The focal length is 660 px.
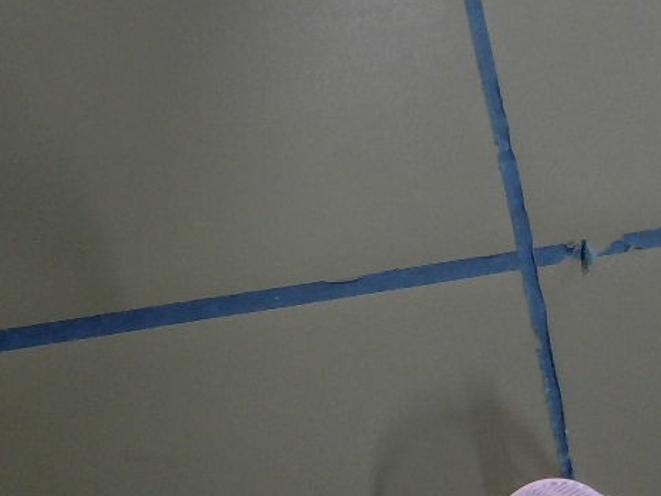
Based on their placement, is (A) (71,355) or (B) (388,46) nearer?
(A) (71,355)

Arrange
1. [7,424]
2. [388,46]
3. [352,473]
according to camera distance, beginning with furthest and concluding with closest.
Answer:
[388,46]
[352,473]
[7,424]

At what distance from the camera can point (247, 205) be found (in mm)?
327

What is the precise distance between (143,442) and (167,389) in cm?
2.6

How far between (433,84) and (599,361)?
0.17 m

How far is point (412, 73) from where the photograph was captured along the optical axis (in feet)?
1.16

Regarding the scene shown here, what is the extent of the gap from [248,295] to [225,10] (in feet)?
0.48

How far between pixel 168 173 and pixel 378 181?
0.11m

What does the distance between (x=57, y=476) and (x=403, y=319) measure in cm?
18.0

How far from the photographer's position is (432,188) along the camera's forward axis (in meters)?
0.35

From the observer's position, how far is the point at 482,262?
0.35 metres

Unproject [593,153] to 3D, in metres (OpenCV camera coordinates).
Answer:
(0.144, -0.052, 0.374)

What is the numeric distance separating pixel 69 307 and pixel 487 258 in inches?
8.33

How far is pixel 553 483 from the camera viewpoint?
34.5 centimetres

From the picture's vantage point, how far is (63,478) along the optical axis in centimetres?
29.6

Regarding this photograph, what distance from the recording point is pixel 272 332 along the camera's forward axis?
32.4cm

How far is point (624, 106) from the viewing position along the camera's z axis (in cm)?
38.2

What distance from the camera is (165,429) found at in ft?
1.01

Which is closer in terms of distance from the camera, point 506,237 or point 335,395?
point 335,395

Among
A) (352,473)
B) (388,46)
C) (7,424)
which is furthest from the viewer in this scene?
(388,46)

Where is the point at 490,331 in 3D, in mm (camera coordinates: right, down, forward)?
(82, 43, 350)

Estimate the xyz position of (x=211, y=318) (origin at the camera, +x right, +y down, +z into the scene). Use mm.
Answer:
(-57, 34, 318)
